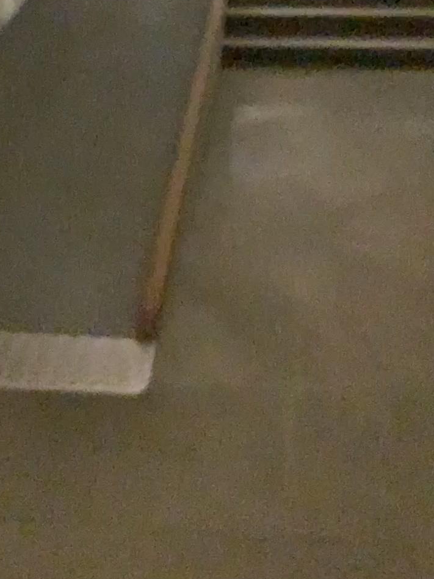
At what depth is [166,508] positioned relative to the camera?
2239mm

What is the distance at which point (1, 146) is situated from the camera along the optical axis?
4000 millimetres

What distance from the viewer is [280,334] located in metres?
2.96

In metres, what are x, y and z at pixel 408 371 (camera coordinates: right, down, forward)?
(0.54, 0.23, 2.80)

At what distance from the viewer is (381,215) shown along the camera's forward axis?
378cm

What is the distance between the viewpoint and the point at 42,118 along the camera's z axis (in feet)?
14.0

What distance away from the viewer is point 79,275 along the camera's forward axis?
315cm

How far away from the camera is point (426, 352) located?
289 cm

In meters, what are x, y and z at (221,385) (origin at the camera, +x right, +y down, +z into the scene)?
(0.01, 0.26, 2.70)

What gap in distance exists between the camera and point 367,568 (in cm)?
210

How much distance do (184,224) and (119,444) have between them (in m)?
1.35

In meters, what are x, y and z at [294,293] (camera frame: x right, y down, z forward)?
(0.25, 0.01, 3.19)

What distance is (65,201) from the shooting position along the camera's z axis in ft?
11.8
